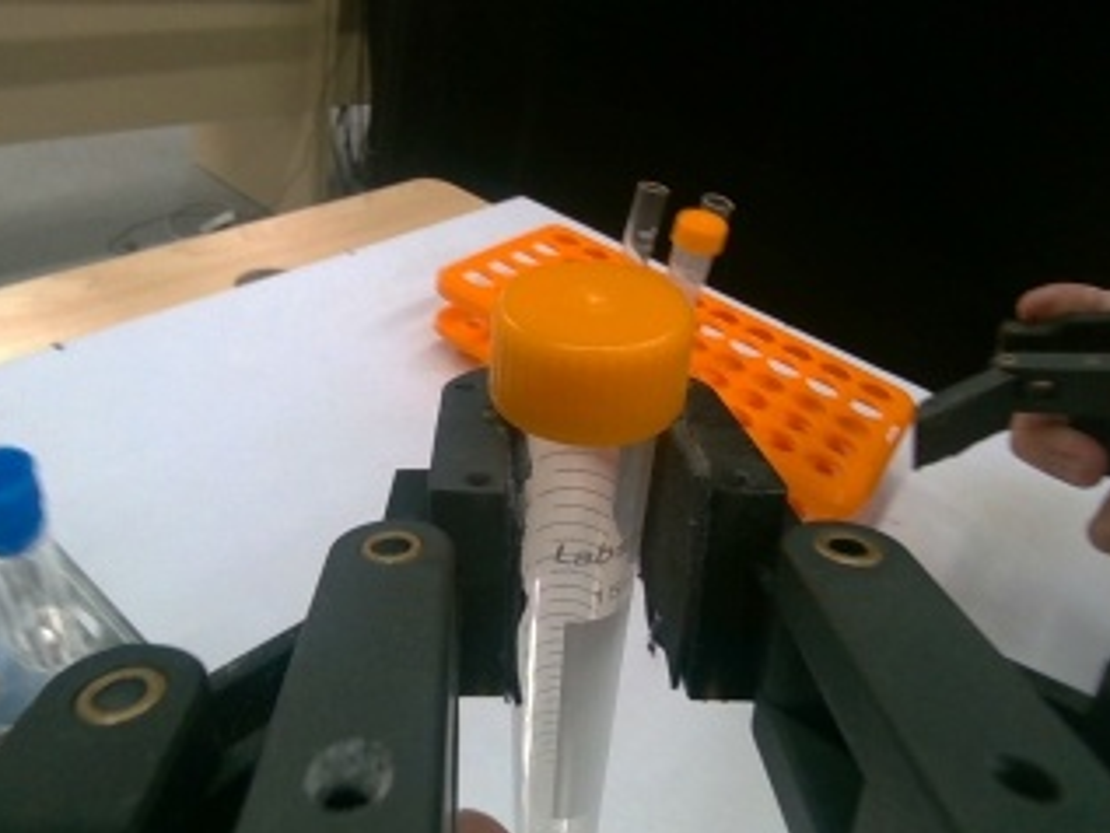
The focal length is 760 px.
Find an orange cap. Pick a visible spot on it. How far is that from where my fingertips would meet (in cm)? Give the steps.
Where the fingertips would meet: pixel (560, 433), depth ≈ 11.2 cm
Orange cap: pixel (590, 376), depth ≈ 8.5 cm
Forward = object depth − fingertip depth = 8.5 − 11.2 = -2.7 cm
Right of the fingertips ≈ 0.1 cm
Down from the fingertips ≈ -0.7 cm
Total distance = √(forward² + right² + down²) = √((-2.7)² + 0.1² + (-0.7)²) = 2.8 cm
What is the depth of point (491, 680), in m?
0.085
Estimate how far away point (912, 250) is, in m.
0.984
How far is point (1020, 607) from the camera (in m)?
0.359
